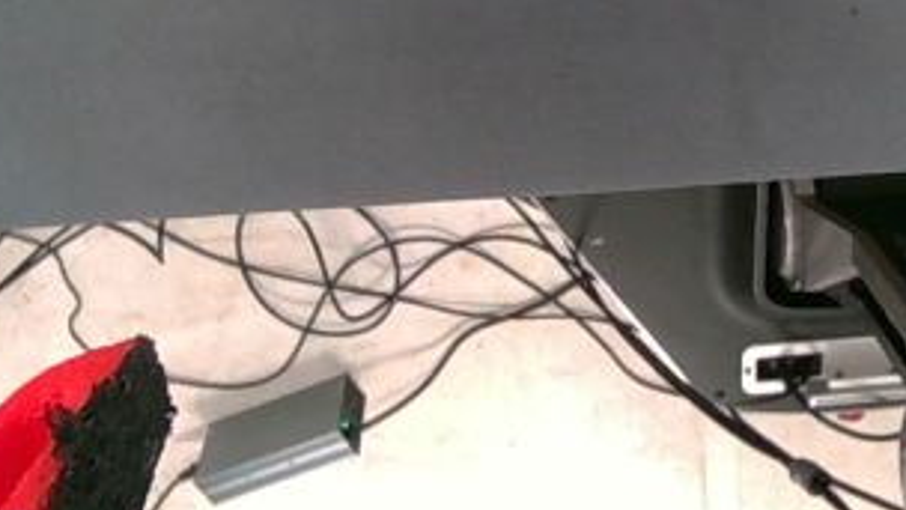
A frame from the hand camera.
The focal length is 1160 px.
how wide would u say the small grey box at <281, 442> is ~9 cm
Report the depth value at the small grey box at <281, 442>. ~140 cm
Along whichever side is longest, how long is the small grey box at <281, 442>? ~22 cm
